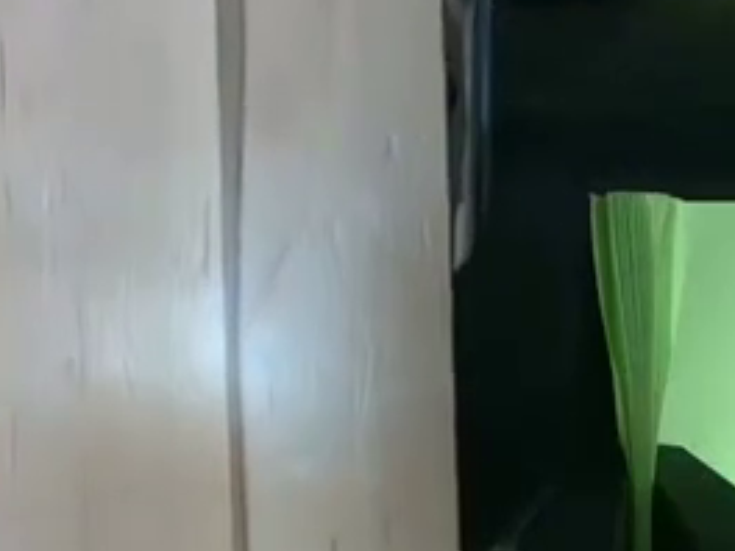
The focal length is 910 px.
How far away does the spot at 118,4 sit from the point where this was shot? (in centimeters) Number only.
12.9

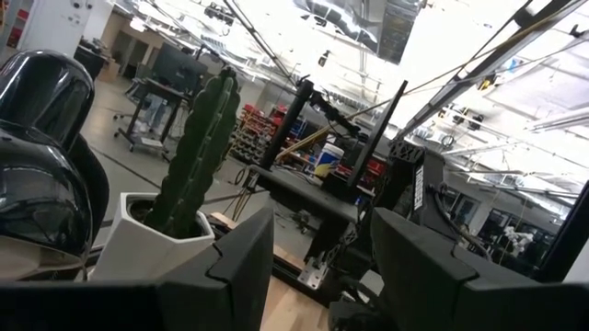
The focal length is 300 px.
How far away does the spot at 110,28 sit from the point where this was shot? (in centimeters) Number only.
433.3

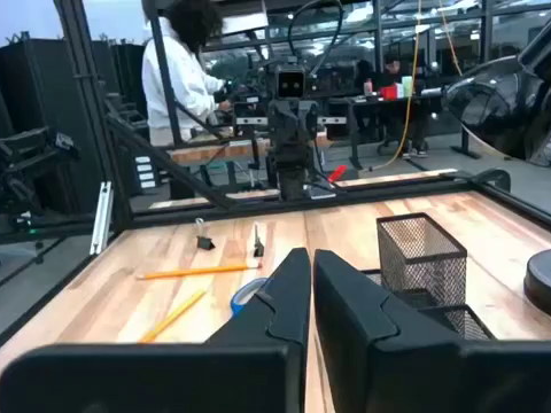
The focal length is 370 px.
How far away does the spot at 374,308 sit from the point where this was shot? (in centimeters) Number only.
7.0

